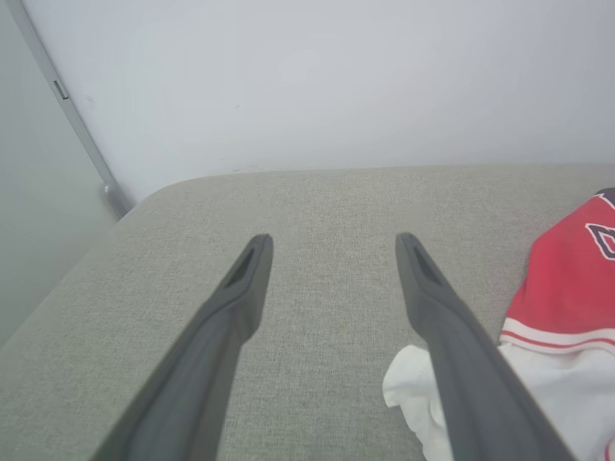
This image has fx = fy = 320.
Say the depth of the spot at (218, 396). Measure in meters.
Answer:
0.068
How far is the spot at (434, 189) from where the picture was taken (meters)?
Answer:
0.371
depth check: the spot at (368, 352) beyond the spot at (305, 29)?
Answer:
no
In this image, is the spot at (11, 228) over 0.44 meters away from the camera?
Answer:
yes
